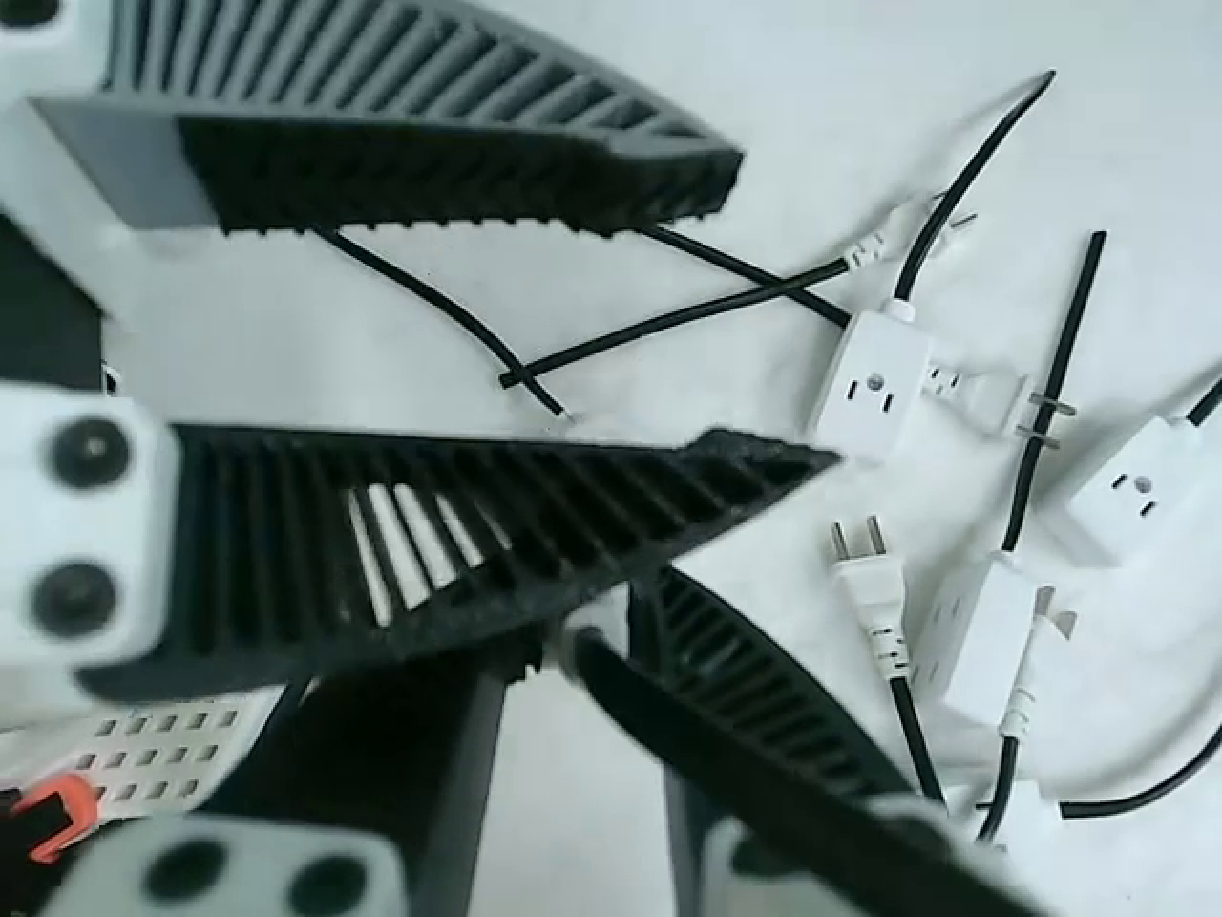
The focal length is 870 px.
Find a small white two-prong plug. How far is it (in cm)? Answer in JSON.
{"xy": [871, 577], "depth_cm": 27.4}
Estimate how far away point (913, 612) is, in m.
0.283
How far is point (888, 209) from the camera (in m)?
0.323
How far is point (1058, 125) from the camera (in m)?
0.333
